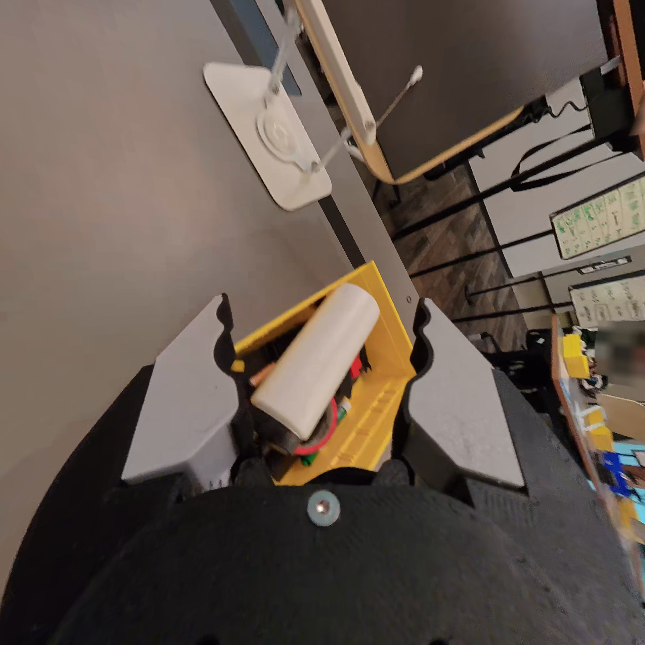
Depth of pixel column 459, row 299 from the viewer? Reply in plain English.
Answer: Pixel column 459, row 299 appears at a camera distance of 277 cm.
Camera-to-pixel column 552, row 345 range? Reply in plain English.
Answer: Pixel column 552, row 345 appears at a camera distance of 198 cm.
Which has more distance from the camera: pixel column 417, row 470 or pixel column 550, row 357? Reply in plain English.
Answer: Ranking pixel column 550, row 357 and pixel column 417, row 470 by depth, the farther comes out as pixel column 550, row 357.
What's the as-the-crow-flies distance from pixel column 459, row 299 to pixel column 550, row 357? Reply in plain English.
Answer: Straight-line distance, pixel column 459, row 299 to pixel column 550, row 357: 101 cm.
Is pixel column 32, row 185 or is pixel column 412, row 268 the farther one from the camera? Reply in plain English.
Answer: As for pixel column 32, row 185 and pixel column 412, row 268, the farther away is pixel column 412, row 268.
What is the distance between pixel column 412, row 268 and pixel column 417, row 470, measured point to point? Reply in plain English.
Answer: Measured point to point, pixel column 412, row 268 and pixel column 417, row 470 are 230 cm apart.
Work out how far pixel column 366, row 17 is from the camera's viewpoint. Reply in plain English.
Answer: From the viewpoint of this photo, pixel column 366, row 17 is 31 cm away.
